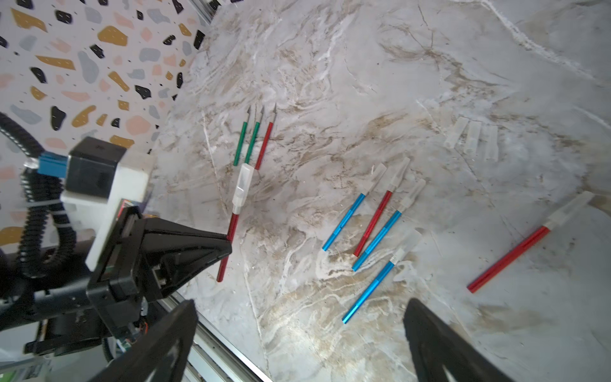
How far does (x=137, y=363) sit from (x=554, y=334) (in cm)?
32.3

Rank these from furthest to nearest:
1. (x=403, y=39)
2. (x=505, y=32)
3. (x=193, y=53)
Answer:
(x=193, y=53), (x=403, y=39), (x=505, y=32)

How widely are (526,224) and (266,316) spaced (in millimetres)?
341

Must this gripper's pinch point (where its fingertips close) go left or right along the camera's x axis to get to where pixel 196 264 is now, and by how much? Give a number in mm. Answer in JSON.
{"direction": "left", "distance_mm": 111}

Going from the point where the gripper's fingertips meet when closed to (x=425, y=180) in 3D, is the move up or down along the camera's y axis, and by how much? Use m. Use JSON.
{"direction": "up", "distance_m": 0.063}

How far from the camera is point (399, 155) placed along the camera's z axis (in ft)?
1.001

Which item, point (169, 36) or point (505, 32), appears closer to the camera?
point (505, 32)

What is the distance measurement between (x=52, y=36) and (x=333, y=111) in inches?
25.31

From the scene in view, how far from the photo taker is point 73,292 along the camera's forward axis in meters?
0.170

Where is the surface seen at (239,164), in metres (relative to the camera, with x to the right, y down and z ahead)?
(-0.126, -0.049, 0.441)

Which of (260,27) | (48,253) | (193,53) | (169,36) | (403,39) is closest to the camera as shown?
(48,253)

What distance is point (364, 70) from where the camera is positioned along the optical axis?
373mm

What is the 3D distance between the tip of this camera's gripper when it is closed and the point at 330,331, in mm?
226

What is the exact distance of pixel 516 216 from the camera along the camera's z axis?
0.233m

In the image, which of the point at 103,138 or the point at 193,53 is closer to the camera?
the point at 103,138

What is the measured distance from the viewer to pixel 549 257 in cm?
21.4

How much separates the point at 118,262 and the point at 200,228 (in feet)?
0.909

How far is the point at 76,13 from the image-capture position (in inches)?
19.34

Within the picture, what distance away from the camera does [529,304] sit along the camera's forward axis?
0.691 feet

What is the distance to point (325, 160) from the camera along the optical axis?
0.356 m

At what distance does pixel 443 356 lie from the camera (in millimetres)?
72

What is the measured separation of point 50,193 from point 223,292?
28.1 cm

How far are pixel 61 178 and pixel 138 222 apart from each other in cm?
6.8

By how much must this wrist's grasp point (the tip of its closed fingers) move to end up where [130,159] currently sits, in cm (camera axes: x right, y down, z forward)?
(-12.8, -7.2, 6.5)

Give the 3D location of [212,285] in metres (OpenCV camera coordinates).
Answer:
(-0.159, 0.161, 0.386)

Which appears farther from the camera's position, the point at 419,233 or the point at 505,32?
the point at 505,32

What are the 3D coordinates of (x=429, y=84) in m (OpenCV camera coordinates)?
(0.190, -0.145, 0.315)
